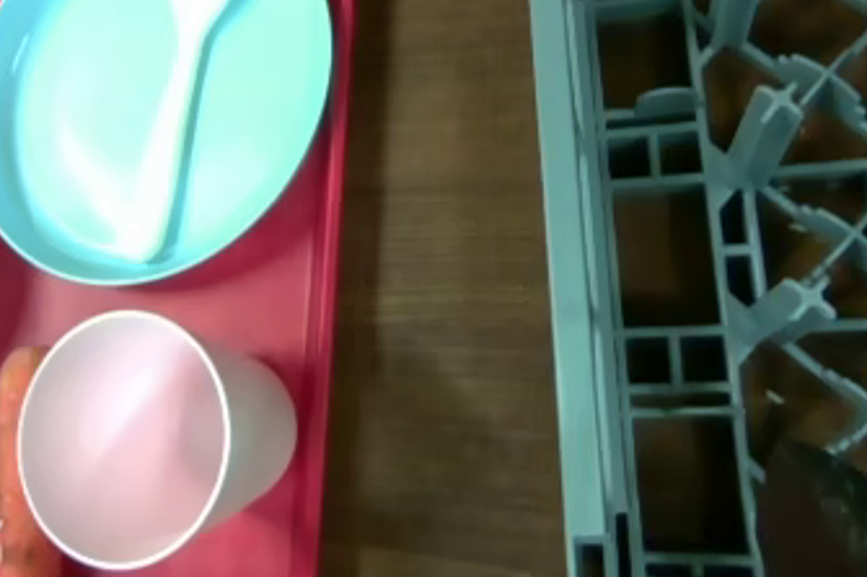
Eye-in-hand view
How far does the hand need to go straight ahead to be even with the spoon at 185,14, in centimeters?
Looks like 31 centimeters.
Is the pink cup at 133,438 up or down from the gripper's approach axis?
For pointing at the pink cup at 133,438, the required vertical shift in the gripper's frame is down.
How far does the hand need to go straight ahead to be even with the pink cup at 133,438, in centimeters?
Looks like 17 centimeters.
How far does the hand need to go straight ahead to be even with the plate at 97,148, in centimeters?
Looks like 28 centimeters.
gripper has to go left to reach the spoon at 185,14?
yes
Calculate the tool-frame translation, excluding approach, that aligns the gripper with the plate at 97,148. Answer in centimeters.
In the tool frame, pointing the fingers straight at the plate at 97,148 calls for a shift of 12 centimeters left and 8 centimeters down.
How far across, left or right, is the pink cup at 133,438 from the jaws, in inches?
Probably 3 inches left.
